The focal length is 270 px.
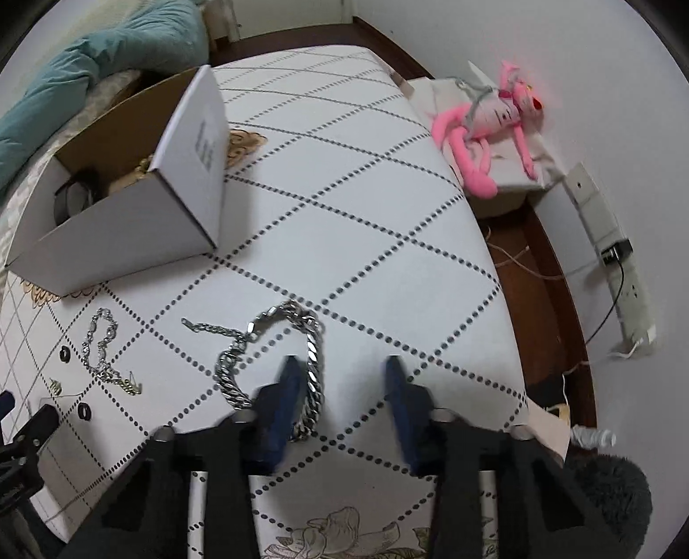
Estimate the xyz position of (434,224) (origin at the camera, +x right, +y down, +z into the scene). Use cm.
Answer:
(5.4, -3.3, 15.4)

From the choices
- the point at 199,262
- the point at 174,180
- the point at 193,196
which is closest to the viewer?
the point at 174,180

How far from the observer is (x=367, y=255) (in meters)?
0.15

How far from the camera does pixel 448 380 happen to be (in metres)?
0.12

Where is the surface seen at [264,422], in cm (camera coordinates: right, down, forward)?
(-2.5, 4.4, 7.4)

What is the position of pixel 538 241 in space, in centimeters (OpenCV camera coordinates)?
(53.0, -11.1, 60.5)

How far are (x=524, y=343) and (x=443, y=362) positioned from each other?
0.59 m

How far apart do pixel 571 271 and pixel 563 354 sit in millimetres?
226

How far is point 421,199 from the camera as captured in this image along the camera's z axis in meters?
0.16

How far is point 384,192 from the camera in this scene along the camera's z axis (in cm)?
16.4

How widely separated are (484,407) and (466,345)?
35mm

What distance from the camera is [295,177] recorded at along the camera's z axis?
16.9cm

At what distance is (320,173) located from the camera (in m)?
0.17

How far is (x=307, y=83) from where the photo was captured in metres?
0.22

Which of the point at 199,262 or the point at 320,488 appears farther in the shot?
the point at 199,262

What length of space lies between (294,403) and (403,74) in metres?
1.42

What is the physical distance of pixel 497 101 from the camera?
0.47 meters

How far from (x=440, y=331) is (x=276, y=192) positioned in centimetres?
12.8

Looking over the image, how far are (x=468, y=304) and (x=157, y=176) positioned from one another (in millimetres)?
161

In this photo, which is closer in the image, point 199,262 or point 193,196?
point 193,196

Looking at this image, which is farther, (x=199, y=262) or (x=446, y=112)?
(x=446, y=112)

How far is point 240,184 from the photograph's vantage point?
168 mm

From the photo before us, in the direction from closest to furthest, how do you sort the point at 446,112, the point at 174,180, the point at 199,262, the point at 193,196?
1. the point at 174,180
2. the point at 193,196
3. the point at 199,262
4. the point at 446,112
